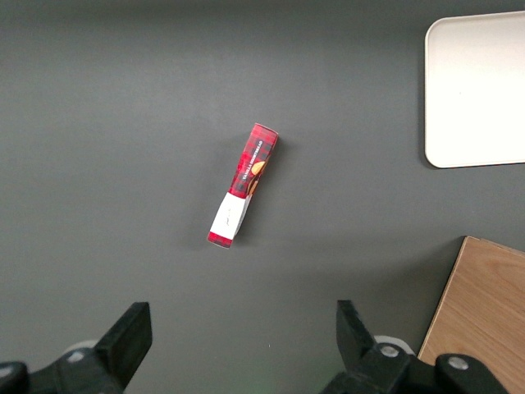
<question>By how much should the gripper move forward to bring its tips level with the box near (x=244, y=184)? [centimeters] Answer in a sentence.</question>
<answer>In the gripper's forward direction, the gap from the tips to the box near (x=244, y=184) measures 36.7 cm.</answer>
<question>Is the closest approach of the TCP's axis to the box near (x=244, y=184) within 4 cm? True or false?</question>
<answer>true</answer>
